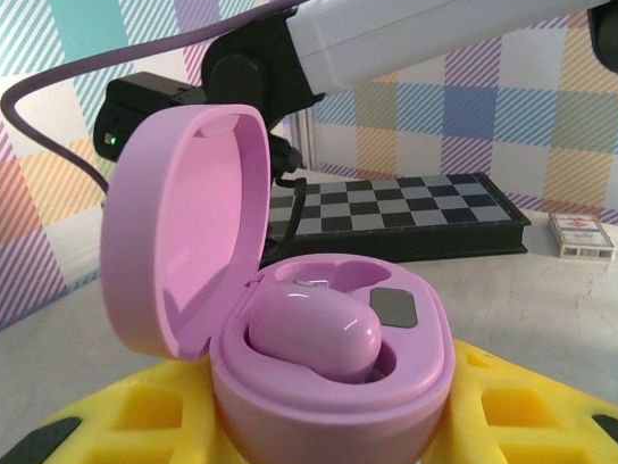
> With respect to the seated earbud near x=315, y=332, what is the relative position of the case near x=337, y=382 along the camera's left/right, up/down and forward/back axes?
0.003 m to the right, 0.008 m down, 0.000 m forward.
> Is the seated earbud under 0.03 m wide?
Yes.
